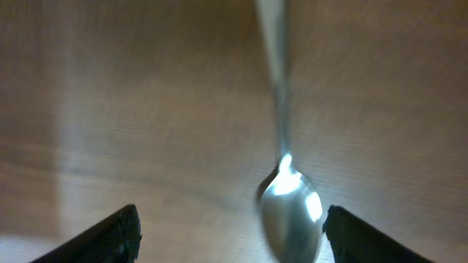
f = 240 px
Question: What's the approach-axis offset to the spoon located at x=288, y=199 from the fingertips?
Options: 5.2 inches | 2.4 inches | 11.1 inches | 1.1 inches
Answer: 2.4 inches

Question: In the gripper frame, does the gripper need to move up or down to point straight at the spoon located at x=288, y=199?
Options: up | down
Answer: down

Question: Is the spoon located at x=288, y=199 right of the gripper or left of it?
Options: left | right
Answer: right

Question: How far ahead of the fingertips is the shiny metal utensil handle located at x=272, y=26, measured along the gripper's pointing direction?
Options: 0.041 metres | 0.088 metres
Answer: 0.088 metres

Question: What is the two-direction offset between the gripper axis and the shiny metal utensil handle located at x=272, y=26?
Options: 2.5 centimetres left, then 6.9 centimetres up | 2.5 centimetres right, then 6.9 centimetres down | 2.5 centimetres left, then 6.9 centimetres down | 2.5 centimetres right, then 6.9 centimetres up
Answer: 2.5 centimetres right, then 6.9 centimetres up

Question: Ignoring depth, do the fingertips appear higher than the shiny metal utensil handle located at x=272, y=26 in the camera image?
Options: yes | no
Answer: no

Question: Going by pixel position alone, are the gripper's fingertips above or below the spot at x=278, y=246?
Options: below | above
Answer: above

